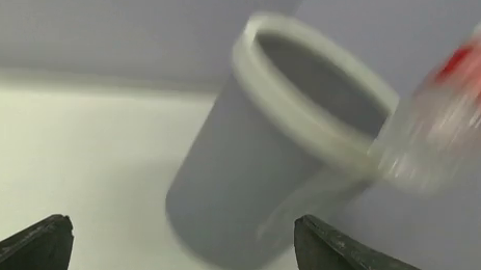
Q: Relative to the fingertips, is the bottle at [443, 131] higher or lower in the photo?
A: higher
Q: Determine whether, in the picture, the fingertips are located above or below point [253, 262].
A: above
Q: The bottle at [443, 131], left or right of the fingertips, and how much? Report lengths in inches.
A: right by 6.6
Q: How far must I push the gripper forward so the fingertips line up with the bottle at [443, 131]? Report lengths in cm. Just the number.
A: 11.0
